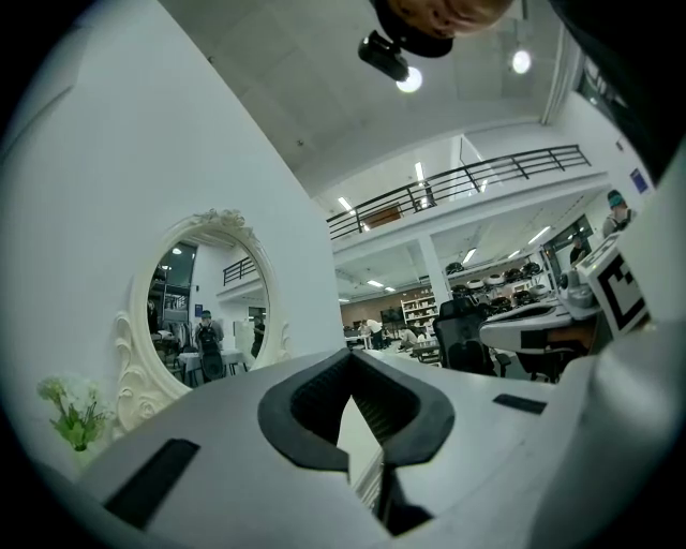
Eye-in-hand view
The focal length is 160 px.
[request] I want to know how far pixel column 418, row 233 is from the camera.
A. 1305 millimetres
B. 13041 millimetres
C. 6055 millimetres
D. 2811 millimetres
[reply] D.
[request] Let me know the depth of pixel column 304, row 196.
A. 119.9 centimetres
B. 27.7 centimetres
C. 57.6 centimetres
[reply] A.
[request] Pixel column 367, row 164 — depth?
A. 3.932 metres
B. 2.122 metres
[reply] A.
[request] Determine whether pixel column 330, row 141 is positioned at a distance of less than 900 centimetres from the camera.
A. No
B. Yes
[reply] B.
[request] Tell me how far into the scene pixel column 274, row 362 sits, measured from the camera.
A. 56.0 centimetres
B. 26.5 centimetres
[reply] A.
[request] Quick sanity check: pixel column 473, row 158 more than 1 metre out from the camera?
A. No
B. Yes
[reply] B.
